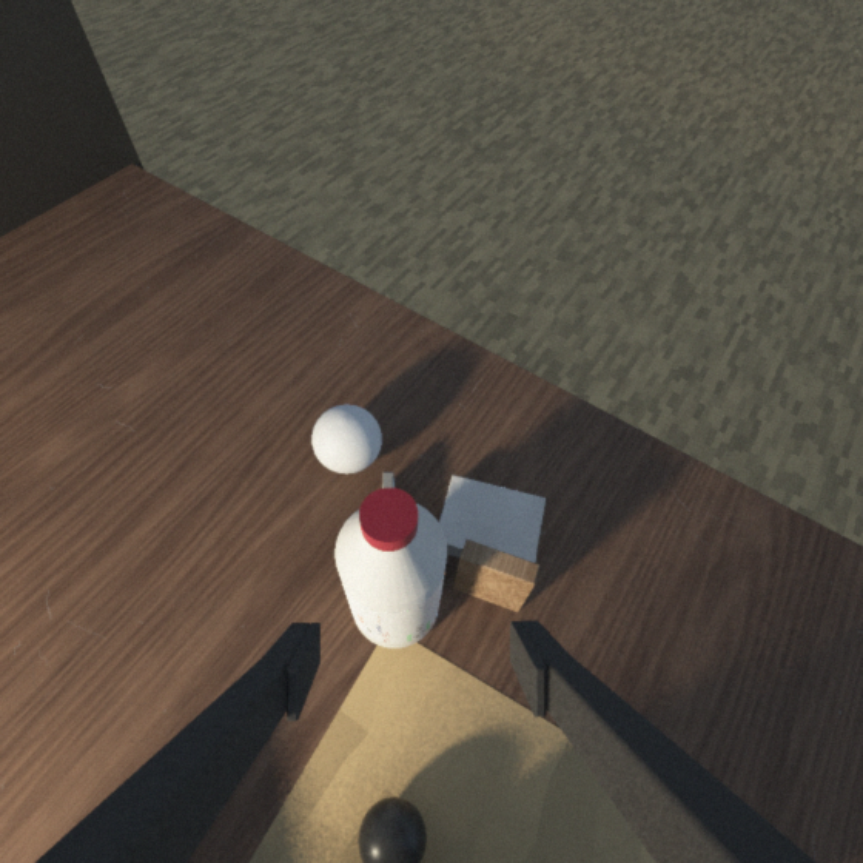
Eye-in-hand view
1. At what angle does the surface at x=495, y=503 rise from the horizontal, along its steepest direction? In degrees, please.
0°.
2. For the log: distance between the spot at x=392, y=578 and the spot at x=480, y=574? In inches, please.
3.9 in.
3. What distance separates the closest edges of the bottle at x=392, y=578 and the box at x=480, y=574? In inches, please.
0.5 in.
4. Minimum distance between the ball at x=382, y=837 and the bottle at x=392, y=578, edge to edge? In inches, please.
3.5 in.
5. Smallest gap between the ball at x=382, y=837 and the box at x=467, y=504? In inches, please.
6.4 in.
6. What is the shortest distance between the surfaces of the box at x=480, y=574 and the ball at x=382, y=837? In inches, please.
5.3 in.
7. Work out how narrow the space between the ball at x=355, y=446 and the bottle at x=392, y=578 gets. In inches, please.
2.9 in.
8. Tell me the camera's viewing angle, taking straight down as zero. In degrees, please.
33°.
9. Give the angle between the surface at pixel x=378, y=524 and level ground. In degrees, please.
0°.
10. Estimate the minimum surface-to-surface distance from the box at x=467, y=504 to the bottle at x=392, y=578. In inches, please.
0.7 in.
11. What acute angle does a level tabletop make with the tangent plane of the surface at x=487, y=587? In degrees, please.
90°.
